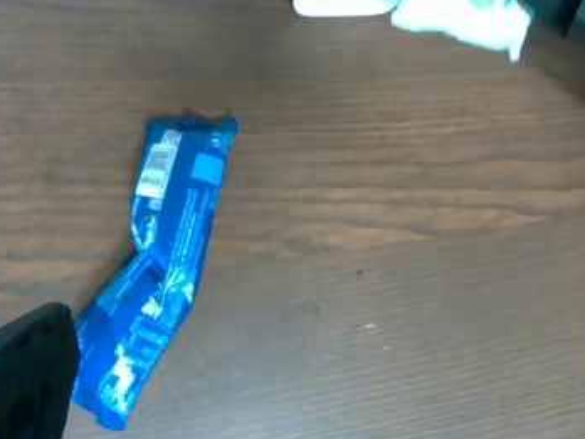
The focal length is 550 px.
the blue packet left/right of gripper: left
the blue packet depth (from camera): 12 inches
